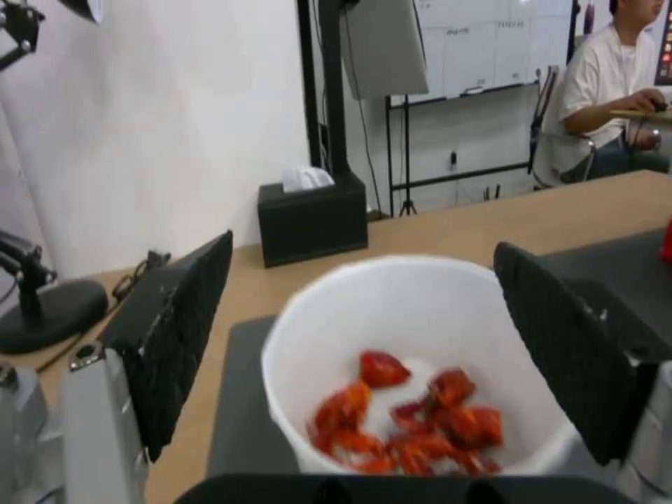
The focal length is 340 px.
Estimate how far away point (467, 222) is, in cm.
72.6
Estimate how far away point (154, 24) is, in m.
0.621
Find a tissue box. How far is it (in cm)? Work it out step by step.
Location: (309, 225)
Endpoints: (260, 227), (365, 212)
Size in pixels = sqrt((365 - 260)**2 + (227 - 212)**2) = 106 px
Real size ~ 19.5 cm
Distance from the camera = focal length * real size / size in pixels = 340 * 19.5 / 106 = 62.5 cm
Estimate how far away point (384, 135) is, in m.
2.937
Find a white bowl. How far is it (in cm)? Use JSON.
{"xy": [435, 312], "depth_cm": 34.3}
